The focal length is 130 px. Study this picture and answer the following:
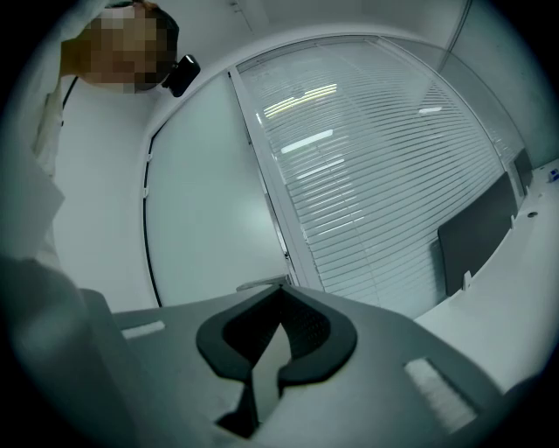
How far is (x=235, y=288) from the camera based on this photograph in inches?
18.03

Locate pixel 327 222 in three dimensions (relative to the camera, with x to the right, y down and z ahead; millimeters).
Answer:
(138, 8, 385)

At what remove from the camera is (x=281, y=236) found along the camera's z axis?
426mm

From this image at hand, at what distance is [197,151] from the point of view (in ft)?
1.914

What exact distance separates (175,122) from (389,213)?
4.673 feet

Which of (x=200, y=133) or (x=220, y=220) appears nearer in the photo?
(x=220, y=220)

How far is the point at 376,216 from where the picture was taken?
349 mm

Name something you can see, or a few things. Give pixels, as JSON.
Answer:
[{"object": "door handle", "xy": [260, 282]}]

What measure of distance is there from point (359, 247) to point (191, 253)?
672 mm

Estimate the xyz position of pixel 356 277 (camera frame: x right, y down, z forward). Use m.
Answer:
(0.224, 0.174, 0.348)

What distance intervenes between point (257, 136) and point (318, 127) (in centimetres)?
23.4

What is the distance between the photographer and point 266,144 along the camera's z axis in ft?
1.468

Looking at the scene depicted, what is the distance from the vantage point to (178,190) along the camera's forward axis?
0.596 m

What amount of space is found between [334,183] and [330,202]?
0.063m

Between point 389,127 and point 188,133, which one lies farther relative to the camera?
point 188,133

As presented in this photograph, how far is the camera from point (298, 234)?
1.257ft

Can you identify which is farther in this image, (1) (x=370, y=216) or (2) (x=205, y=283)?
(2) (x=205, y=283)

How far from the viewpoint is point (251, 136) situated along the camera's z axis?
46.7 centimetres
